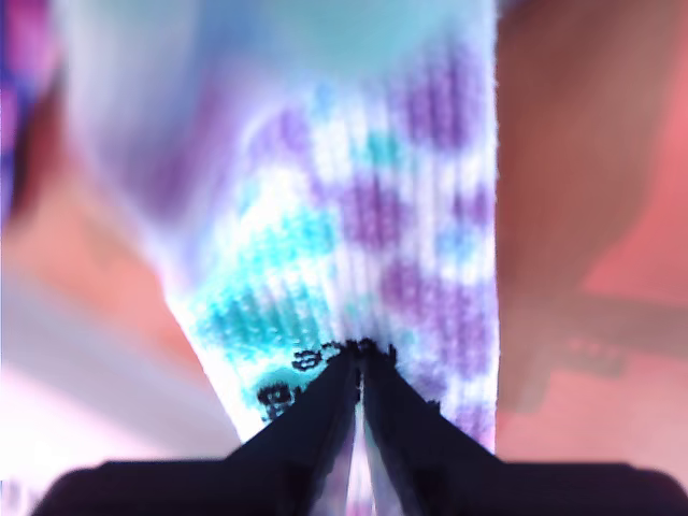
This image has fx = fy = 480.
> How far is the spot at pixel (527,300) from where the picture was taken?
0.11 m
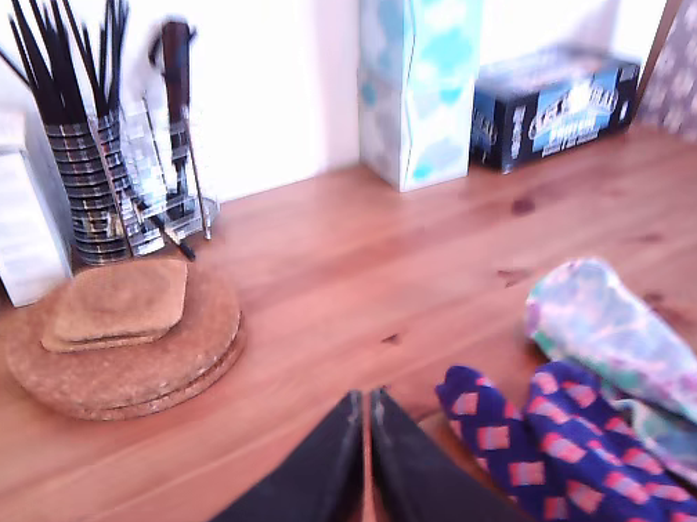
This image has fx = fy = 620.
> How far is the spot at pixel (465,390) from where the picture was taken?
0.44 m
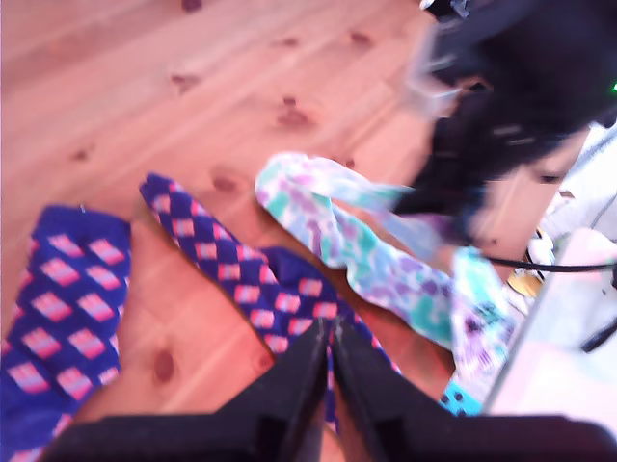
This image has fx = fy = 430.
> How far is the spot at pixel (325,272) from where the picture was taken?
0.43 m
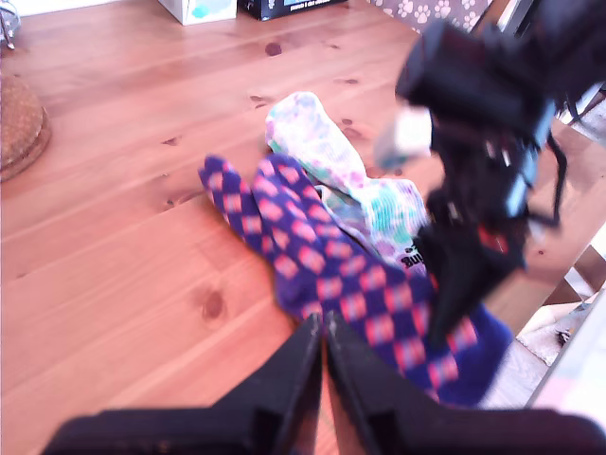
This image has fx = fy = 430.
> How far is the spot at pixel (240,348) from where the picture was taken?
0.36 m
